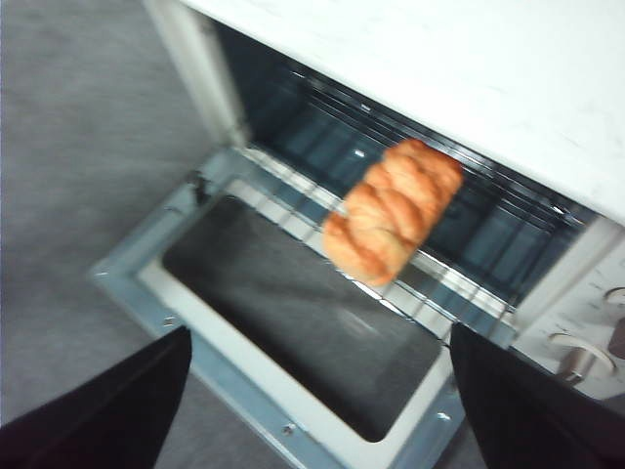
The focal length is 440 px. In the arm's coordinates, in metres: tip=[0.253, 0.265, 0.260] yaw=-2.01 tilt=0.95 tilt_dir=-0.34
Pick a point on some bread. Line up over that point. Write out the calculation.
Bread: at (404, 192)
Going straight down, the gripper lands at: (360, 440)
Gap right in the picture ≈ 0.037 m
Gap up in the picture ≈ 0.128 m
Picture right, in the arm's axes = (cos(yaw), sin(yaw)) = (cos(-2.01), sin(-2.01)) = (-0.425, -0.905)
Picture up, in the arm's axes = (-sin(yaw), cos(yaw)) = (0.905, -0.425)
Move = gap right * picture right + gap up * picture up = 0.037 * (-0.425, -0.905) + 0.128 * (0.905, -0.425) = (0.100, -0.088) m
Target = tip + move = (0.253, 0.265) + (0.100, -0.088) = (0.353, 0.177) m
Distance to move = sqrt(0.100^2 + (-0.088)^2) = 0.133 m
Lined up to begin with (within 0.02 m)? 0.133 >= 0.02, so no
